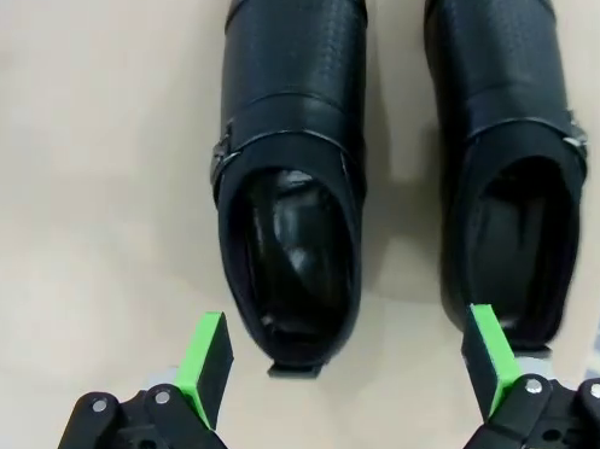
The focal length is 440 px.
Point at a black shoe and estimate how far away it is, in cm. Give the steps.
Pixel: (287, 171)
Endpoints: (221, 136), (363, 137)
Apparent size = √((363 - 221)² + (137 - 136)²) = 142 px
True size ≈ 7.1 cm
Depth = focal length × true size / apparent size = 440 × 7.1 / 142 = 22.0 cm
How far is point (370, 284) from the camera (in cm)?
29.4
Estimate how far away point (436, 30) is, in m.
0.239
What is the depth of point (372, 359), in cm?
30.5
